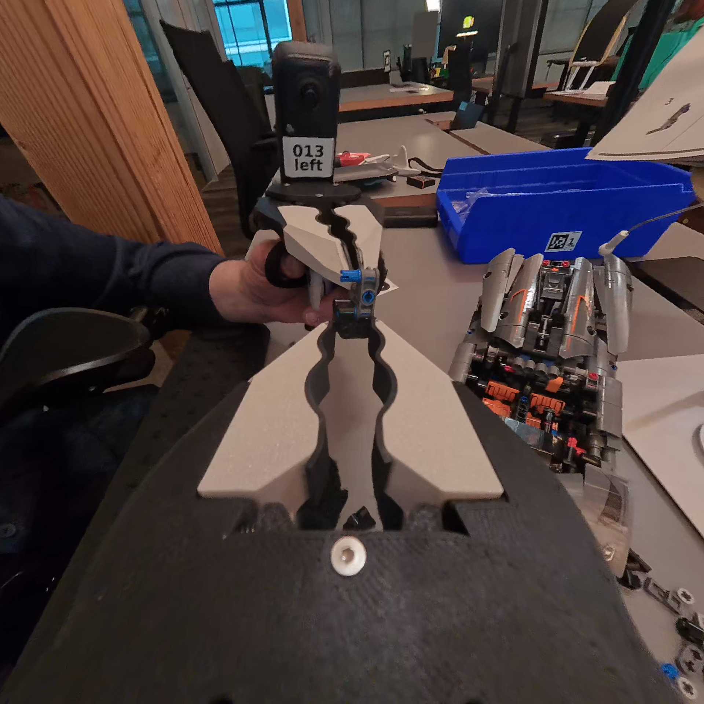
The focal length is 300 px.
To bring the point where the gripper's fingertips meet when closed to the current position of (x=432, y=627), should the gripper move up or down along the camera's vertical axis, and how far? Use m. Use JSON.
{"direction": "down", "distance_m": 0.054}

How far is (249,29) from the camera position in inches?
180.27

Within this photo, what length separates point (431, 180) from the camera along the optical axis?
639mm

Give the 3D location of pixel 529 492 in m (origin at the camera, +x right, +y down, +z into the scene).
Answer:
(0.038, 0.030, 0.063)

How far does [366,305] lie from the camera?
13.3 centimetres

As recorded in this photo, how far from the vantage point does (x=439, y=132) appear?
1096mm

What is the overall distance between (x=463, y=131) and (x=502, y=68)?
506 mm

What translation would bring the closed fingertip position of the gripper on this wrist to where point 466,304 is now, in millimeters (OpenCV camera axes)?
(151, -48, 239)

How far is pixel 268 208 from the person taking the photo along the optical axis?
0.648ft

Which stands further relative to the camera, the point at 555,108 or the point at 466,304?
the point at 555,108

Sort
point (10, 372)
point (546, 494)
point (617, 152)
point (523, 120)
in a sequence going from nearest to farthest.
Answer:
point (546, 494), point (10, 372), point (617, 152), point (523, 120)

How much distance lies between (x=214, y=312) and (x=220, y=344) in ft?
0.124

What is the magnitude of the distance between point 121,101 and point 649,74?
9.440 ft

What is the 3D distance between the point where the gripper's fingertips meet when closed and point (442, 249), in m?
0.417

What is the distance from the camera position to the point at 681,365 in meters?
0.291

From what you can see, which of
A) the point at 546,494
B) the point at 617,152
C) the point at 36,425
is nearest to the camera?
the point at 546,494

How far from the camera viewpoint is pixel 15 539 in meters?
0.231

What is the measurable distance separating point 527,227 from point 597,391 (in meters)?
0.286

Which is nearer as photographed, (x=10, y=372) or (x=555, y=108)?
(x=10, y=372)

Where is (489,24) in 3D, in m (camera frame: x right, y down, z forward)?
(2.238, -5.340, 4.814)

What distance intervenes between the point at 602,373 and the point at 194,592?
291 millimetres

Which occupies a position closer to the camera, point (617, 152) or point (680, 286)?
point (617, 152)

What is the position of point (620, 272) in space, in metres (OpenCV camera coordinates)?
(0.232, -0.068, 0.255)

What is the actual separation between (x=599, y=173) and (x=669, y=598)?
2.088 feet

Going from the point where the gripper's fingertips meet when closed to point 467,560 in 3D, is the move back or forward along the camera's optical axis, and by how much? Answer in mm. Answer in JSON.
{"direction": "back", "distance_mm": 103}

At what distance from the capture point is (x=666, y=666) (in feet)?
0.509

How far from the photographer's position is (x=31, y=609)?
0.238 meters
